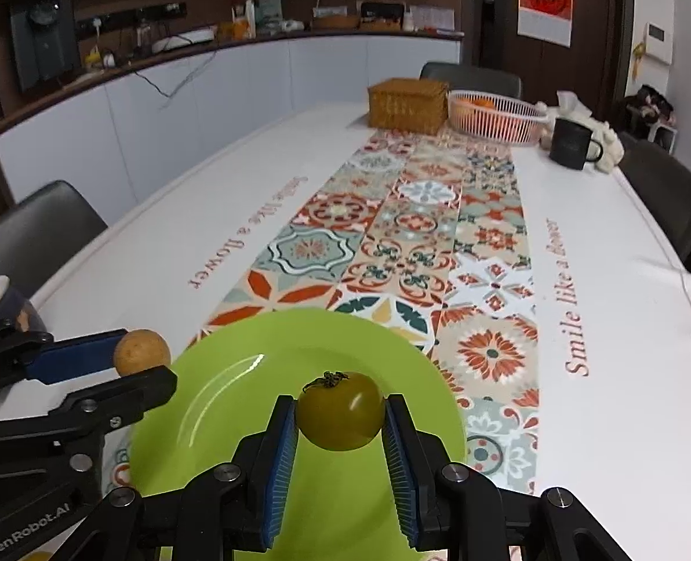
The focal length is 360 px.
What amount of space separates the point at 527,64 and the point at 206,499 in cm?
234.5

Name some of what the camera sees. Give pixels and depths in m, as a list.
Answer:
- green tomato (339, 410): 0.103 m

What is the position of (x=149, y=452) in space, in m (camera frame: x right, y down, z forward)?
(-0.129, 0.110, 0.189)

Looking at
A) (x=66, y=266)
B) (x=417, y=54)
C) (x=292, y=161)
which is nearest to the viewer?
(x=66, y=266)

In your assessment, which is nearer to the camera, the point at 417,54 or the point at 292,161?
the point at 292,161

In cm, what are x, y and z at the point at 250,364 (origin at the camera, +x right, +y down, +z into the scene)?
(-7.1, 6.2, 25.7)

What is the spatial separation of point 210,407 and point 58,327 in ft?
0.800

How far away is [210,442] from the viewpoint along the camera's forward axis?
0.210 meters

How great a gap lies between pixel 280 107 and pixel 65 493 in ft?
6.255

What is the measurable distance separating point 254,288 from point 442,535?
0.306 metres

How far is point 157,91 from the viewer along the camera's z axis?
961mm

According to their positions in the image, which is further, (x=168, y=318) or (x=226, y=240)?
(x=226, y=240)

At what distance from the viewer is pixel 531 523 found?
5.7 centimetres

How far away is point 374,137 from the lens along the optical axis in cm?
70.5

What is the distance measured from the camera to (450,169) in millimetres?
564

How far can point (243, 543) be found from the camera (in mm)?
58

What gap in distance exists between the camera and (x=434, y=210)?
45.1 cm

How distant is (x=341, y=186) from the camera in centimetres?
51.0
